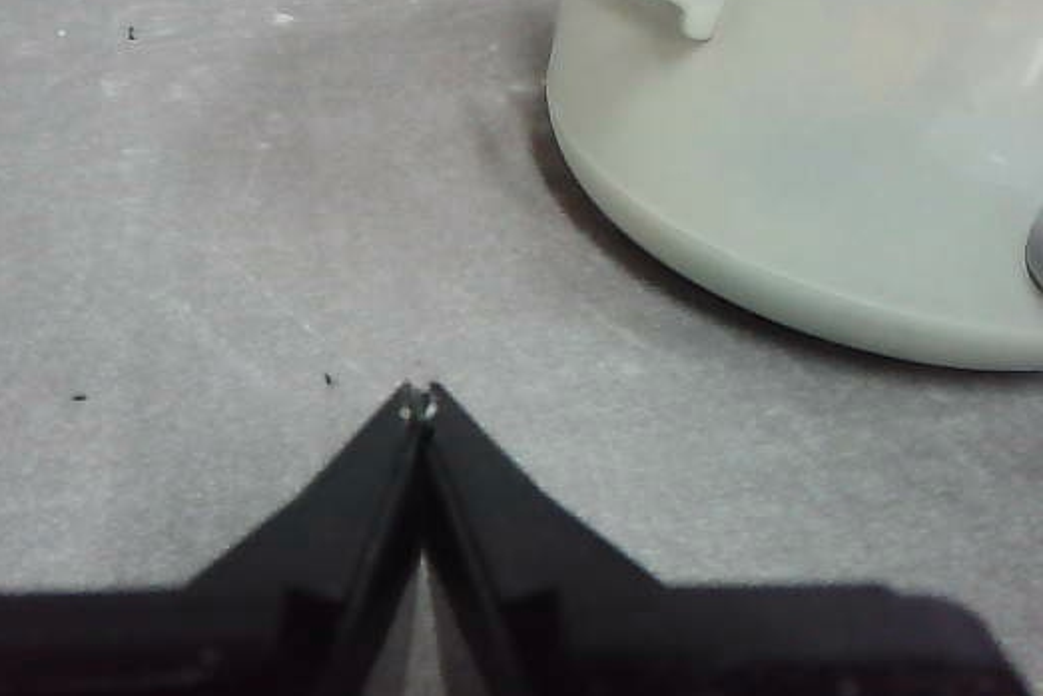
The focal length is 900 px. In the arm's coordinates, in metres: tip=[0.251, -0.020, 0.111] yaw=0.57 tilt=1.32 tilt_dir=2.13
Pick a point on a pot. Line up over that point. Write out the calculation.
Pot: pixel (804, 130)
Where the gripper would land: below the image
Offset right in the image ≈ 0.102 m
Offset up in the image ≈ 0.118 m
Image right, in the arm's axes = (cos(yaw), sin(yaw)) = (cos(0.57), sin(0.57)) = (0.842, 0.540)
Image up, in the arm's axes = (-sin(yaw), cos(yaw)) = (-0.540, 0.842)
Move = offset right × image right + offset up × image up = 0.102 × (0.842, 0.540) + 0.118 × (-0.540, 0.842) = (0.022, 0.154) m
Goal = tip + move = (0.251, -0.020) + (0.022, 0.154) = (0.273, 0.134) m
Distance to move = √(0.022² + 0.154²) = 0.156 m
Already lined up (within 0.02 m)? 0.156 ≥ 0.02, so no
